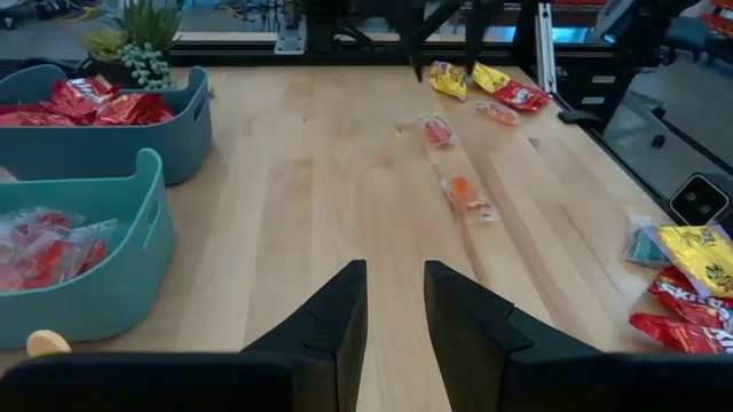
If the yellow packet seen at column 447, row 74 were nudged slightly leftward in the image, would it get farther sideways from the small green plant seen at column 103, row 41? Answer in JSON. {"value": "no"}
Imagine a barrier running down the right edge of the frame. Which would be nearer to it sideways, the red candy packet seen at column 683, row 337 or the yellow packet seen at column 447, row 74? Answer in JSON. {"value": "the red candy packet"}
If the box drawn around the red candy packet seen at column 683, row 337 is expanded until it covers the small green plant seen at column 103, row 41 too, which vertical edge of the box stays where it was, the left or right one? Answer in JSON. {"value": "right"}
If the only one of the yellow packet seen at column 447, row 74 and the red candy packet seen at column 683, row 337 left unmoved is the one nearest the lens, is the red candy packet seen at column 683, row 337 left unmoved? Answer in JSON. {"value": "yes"}
